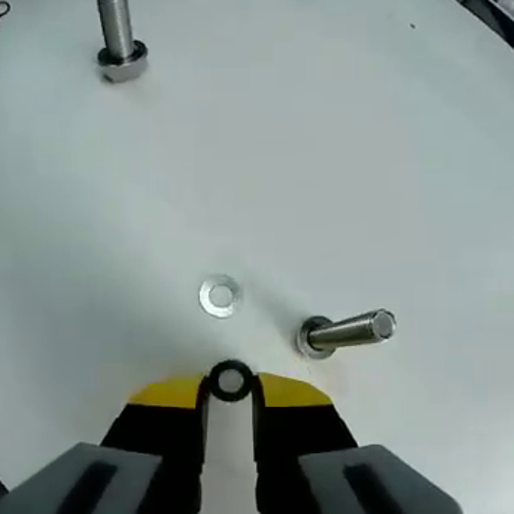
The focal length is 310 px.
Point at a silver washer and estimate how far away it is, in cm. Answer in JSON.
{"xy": [209, 298], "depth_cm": 13.5}
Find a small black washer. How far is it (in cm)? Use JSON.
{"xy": [229, 367], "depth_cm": 12.3}
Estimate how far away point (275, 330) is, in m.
0.131
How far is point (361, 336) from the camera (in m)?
0.083
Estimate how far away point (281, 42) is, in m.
0.214
